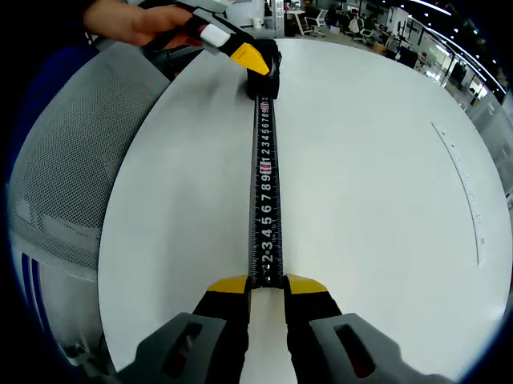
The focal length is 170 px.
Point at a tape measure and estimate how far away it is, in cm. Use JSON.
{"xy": [266, 259], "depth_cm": 11.2}
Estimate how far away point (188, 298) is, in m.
0.121
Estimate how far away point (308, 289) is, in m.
0.085
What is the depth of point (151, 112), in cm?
24.4
